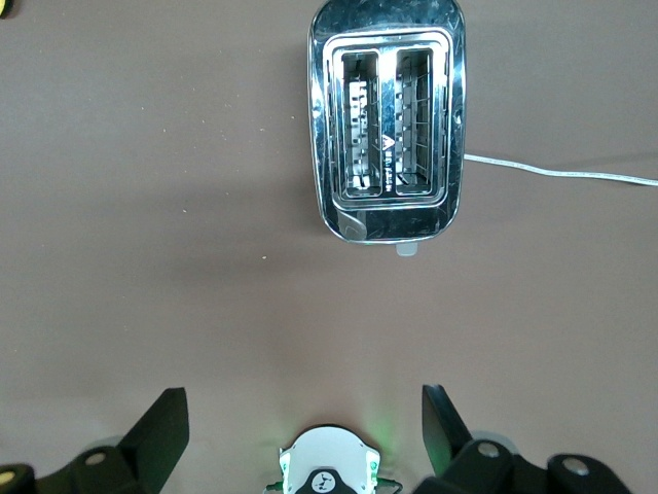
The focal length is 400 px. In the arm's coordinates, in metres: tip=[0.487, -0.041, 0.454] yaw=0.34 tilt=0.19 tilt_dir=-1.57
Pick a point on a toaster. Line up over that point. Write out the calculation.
Toaster: pixel (387, 124)
Where the gripper would land: (335, 228)
Error right in the picture ~ 0.053 m
Error up in the picture ~ 0.107 m
Picture right, in the arm's axes = (cos(yaw), sin(yaw)) = (cos(0.34), sin(0.34)) = (0.943, 0.333)
Picture up, in the arm's axes = (-sin(yaw), cos(yaw)) = (-0.333, 0.943)
Move = error right * picture right + error up * picture up = 0.053 * (0.943, 0.333) + 0.107 * (-0.333, 0.943) = (0.014, 0.119) m
Goal = tip + move = (0.487, -0.041) + (0.014, 0.119) = (0.501, 0.078) m
Distance to move = sqrt(0.014**2 + 0.119**2) = 0.120 m
Lined up before moving (within 0.02 m)? 0.120 >= 0.02, so no
